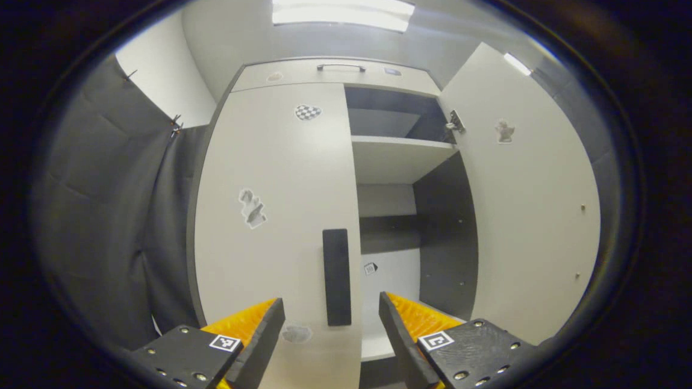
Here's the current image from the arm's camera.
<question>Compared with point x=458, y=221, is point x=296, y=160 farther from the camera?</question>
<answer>Nope.</answer>
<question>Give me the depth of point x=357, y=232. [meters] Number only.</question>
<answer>0.280</answer>
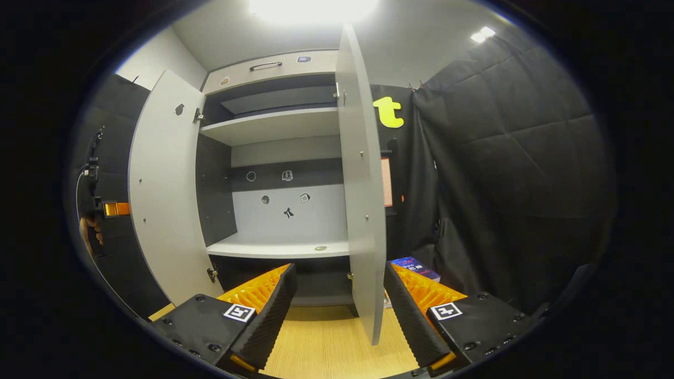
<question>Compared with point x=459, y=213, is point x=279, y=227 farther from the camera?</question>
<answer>Nope.</answer>
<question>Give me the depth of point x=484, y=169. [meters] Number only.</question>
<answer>0.615</answer>
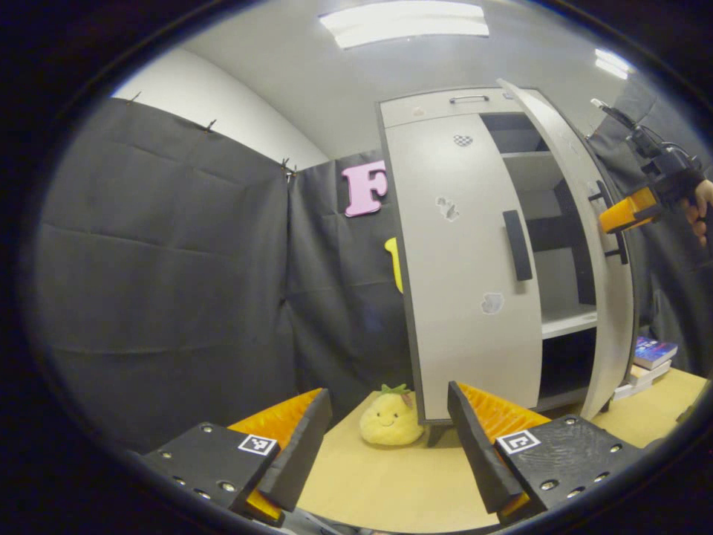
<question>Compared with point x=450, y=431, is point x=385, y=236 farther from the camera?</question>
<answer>Yep.</answer>
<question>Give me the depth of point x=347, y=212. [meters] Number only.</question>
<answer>1.224</answer>
